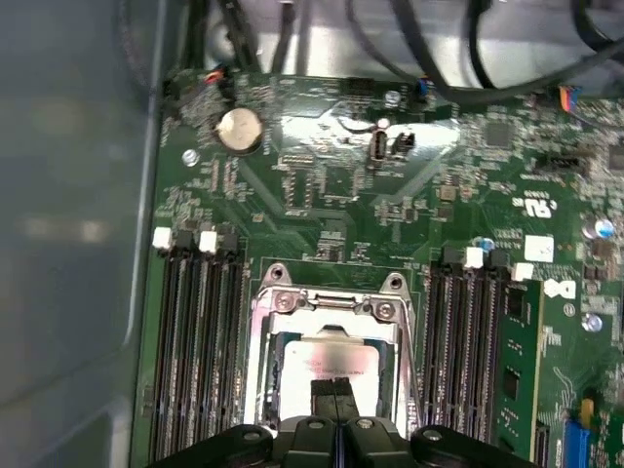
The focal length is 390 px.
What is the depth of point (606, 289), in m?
0.179
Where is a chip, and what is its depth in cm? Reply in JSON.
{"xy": [497, 131], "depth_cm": 18.3}
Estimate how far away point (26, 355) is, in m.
0.115
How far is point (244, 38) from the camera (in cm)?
19.7
